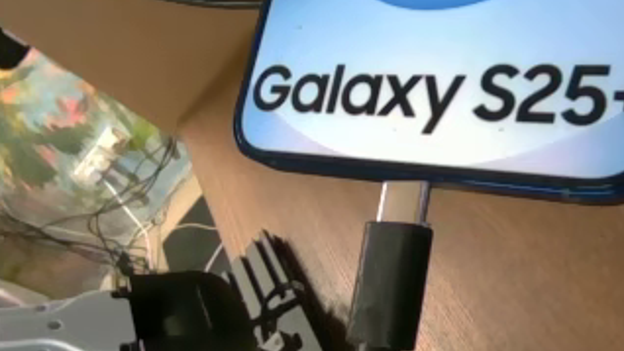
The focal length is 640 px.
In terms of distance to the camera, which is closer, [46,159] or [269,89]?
[269,89]

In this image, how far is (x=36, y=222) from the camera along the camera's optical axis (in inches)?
99.03

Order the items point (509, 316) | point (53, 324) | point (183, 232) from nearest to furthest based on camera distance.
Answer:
point (53, 324) < point (509, 316) < point (183, 232)

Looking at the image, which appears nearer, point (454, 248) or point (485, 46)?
point (485, 46)

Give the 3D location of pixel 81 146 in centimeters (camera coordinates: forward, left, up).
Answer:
(244.9, 83.9, 10.5)

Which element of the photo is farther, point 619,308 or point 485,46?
point 619,308

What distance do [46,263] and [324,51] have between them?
8.344 ft

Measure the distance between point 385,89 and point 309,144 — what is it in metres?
0.016

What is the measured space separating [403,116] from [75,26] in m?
0.753

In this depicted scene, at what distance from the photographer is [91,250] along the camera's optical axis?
249.7 cm

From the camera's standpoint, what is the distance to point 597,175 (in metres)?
0.081

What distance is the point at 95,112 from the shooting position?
7.907ft

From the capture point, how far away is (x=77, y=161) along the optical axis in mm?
2471

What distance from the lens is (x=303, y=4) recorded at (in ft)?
0.396

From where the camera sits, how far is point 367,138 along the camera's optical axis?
10.3 cm

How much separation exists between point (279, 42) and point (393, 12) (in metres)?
0.023

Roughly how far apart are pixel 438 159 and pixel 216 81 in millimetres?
789

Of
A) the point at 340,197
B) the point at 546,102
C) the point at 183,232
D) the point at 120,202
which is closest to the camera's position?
the point at 546,102

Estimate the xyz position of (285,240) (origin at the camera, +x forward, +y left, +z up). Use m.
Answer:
(0.581, 0.022, -0.059)

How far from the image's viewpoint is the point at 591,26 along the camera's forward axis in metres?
0.089

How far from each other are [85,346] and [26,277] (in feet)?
7.640

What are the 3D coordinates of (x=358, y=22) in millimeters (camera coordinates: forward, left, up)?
(112, -8, 26)

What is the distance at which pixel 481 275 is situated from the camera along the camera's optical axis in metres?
0.409
